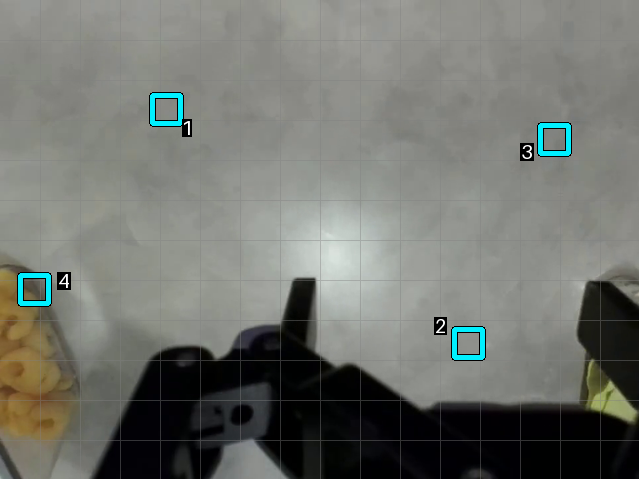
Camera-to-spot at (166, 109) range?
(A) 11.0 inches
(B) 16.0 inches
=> B
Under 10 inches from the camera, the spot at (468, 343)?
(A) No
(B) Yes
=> A
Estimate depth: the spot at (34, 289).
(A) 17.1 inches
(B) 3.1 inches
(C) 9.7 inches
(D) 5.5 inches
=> A
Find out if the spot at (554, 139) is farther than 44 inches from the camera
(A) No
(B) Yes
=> A
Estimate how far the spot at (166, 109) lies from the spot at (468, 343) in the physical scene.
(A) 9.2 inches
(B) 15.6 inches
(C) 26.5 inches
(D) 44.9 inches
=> B
